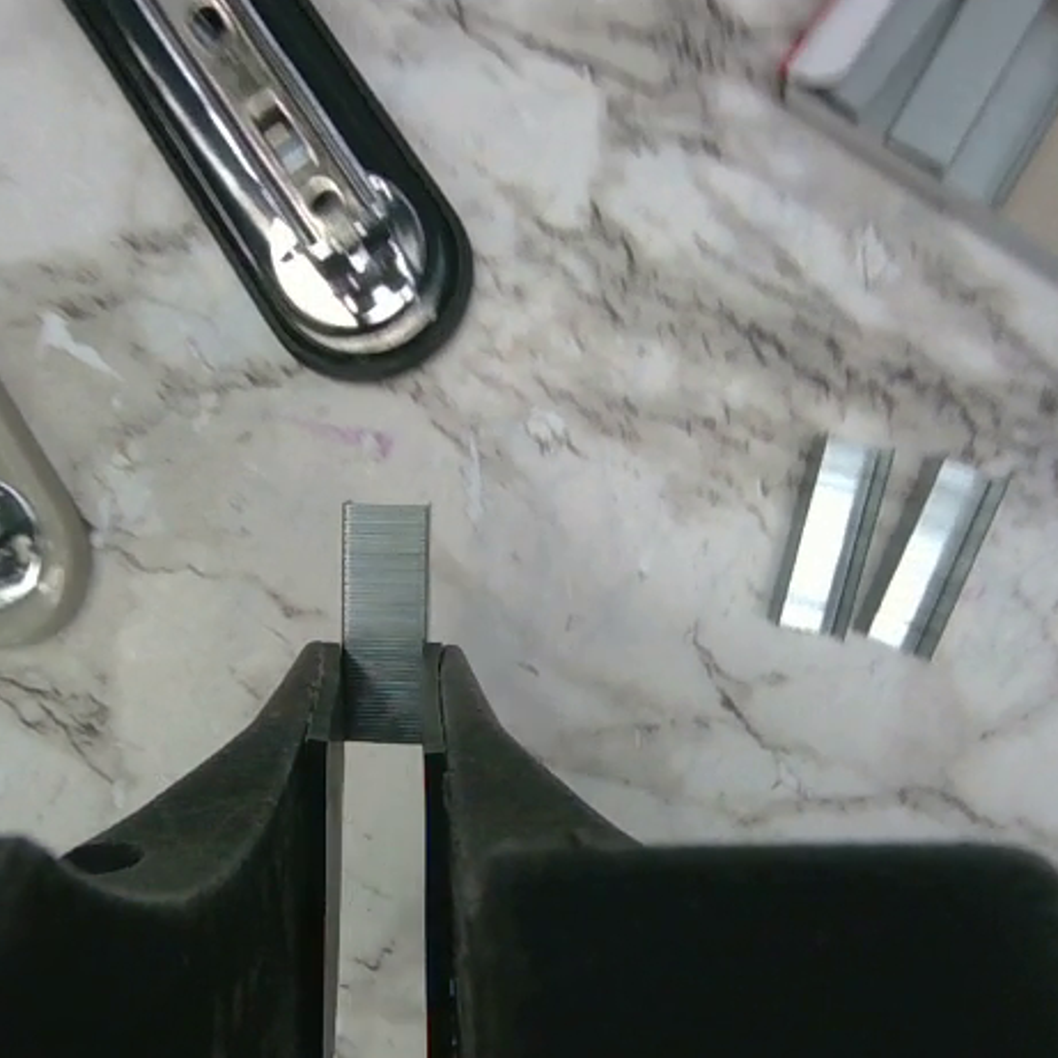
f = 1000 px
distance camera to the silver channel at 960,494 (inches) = 7.3
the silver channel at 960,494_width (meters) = 0.015
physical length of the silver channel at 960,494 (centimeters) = 3.6
